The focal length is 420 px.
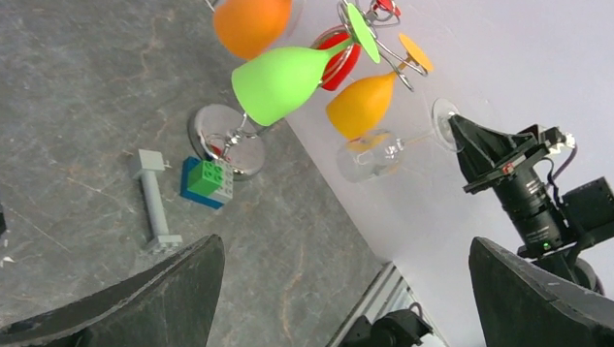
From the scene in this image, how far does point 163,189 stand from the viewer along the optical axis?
0.613 m

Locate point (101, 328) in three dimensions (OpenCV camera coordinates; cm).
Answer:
(-3.7, 2.8, 7.8)

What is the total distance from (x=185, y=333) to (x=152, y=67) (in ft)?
2.238

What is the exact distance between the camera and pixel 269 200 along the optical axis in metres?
0.761

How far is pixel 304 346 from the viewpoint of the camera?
64.3cm

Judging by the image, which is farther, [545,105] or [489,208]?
[489,208]

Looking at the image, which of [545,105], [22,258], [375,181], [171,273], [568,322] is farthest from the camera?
[375,181]

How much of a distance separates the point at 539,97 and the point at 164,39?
0.675 meters

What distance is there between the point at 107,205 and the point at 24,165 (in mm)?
93

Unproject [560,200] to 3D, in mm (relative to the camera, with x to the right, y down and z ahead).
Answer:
(312, 32, 485)

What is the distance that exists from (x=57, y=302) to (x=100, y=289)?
0.043 m

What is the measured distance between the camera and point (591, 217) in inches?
17.99

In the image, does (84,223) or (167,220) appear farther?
(167,220)

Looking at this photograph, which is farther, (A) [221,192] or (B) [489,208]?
(B) [489,208]

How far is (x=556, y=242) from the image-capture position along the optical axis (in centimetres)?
47.6

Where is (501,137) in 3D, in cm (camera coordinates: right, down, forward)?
(24.7, -4.6, 50.9)

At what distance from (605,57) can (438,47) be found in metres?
0.281

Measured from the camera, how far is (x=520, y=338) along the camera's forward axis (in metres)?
0.096

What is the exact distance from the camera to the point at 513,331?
0.100 metres

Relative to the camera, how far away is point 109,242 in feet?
1.704

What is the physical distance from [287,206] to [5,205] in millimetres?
424

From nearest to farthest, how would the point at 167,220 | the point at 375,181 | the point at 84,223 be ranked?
the point at 84,223
the point at 167,220
the point at 375,181

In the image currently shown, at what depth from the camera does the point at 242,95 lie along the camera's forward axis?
541 millimetres
